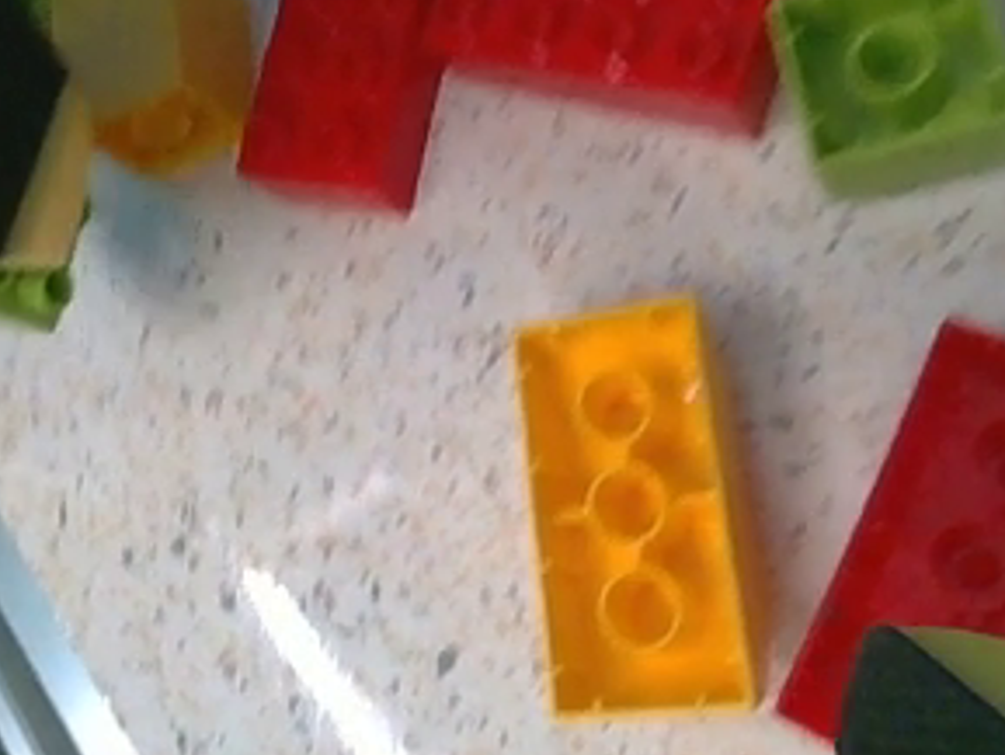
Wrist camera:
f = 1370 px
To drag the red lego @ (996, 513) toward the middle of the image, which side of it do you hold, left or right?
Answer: left
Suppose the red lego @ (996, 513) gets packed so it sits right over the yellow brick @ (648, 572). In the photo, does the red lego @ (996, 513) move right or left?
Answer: left
